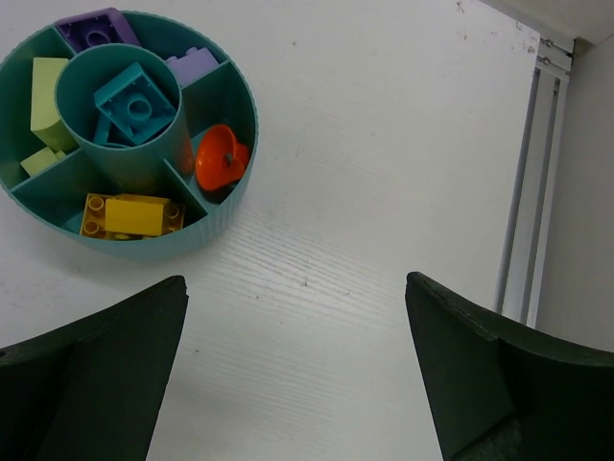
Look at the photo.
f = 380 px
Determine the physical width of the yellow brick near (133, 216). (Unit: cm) 1.9 cm.
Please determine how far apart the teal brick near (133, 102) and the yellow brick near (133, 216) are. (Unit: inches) 2.6 in.
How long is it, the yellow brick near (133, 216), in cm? 3.2 cm.
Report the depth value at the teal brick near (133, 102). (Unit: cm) 21.6 cm.
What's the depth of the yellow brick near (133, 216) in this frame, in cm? 22.0 cm.
